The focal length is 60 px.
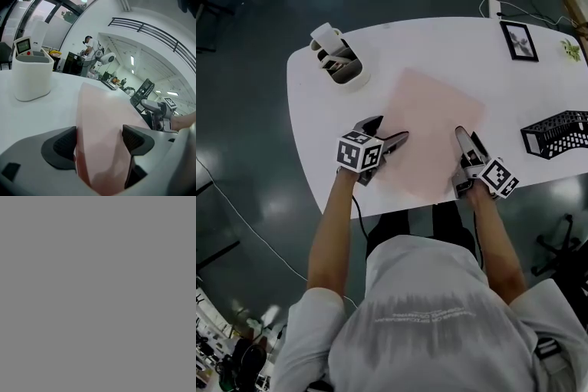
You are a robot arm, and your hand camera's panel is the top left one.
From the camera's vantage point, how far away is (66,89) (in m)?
0.202

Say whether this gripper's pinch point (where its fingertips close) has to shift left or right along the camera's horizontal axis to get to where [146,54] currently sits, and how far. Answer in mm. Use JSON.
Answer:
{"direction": "right", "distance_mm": 2119}

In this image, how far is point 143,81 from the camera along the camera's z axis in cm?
454.0

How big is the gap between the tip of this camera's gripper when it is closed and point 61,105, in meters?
0.118

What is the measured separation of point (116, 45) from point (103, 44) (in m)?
0.876

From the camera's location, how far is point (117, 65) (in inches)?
213.61

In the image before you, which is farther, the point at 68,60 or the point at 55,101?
the point at 68,60

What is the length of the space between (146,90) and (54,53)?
2.557m

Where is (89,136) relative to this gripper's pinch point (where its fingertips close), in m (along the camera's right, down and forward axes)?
(-0.024, -0.011, -0.054)

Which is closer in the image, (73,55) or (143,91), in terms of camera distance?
(143,91)

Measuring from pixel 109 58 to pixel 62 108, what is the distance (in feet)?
4.927

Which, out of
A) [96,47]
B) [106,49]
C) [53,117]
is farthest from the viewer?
[106,49]

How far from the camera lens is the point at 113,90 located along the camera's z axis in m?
0.548

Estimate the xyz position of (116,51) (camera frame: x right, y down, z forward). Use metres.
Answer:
(1.408, -3.638, 3.639)

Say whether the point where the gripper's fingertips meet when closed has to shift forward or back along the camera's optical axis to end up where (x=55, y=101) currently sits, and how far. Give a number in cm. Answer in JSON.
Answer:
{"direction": "forward", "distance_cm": 2.6}

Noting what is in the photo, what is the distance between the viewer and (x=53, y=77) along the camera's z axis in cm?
21.1

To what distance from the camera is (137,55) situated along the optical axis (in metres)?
2.232

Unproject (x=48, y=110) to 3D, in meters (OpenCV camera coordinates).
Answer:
(-0.113, 0.028, 0.108)

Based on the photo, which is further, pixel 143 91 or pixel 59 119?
pixel 143 91

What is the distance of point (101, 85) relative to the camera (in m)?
0.487

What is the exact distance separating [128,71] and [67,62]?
17.595ft

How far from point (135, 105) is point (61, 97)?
44.6 centimetres

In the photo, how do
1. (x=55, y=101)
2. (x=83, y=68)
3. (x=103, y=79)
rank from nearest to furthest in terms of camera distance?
1. (x=55, y=101)
2. (x=83, y=68)
3. (x=103, y=79)

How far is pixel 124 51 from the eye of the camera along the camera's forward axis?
2.841 metres

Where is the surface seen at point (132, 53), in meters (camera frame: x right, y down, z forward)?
(1.937, -2.548, 2.466)

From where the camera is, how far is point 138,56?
235.3cm

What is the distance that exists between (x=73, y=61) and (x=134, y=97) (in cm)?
198.6
